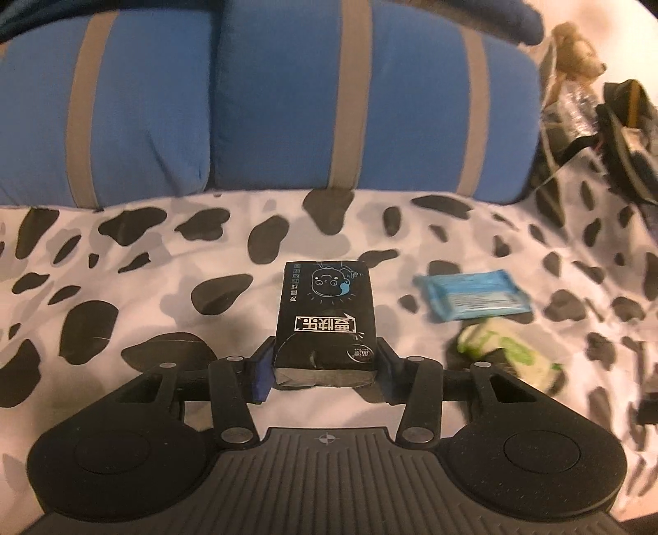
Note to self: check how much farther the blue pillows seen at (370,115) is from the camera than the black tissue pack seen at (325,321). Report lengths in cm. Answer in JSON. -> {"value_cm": 24.6}
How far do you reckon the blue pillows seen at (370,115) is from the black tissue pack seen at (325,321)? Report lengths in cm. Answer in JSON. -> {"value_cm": 35.2}
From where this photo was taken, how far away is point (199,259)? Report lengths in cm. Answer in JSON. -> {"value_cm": 30.1}
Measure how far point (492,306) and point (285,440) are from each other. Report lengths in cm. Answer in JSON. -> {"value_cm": 30.3}
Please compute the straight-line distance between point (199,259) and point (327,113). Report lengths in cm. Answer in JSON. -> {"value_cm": 25.4}
